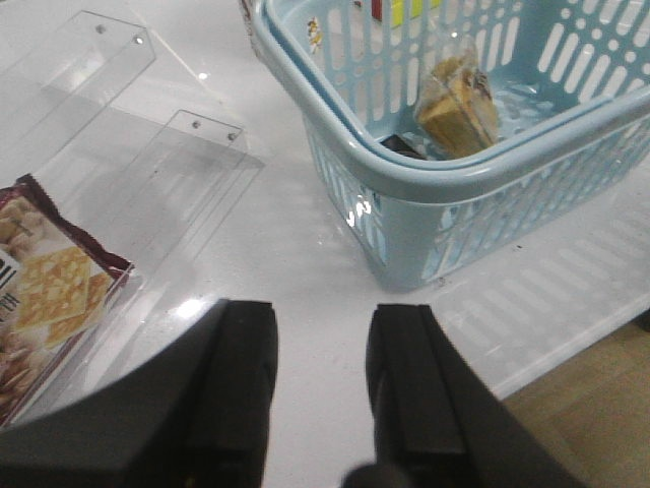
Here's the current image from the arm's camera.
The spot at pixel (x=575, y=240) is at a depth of 43.0 cm.
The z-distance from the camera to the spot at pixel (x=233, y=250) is 45.4 cm.
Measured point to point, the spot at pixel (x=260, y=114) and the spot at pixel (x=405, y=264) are 27.4 cm apart.
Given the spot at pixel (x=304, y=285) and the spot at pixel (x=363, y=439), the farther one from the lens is the spot at pixel (x=304, y=285).
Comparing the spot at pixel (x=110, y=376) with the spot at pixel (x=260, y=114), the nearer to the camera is the spot at pixel (x=110, y=376).
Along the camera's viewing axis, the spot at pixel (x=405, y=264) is 36.7 cm out.
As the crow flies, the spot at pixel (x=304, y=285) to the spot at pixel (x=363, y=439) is 13.2 cm.
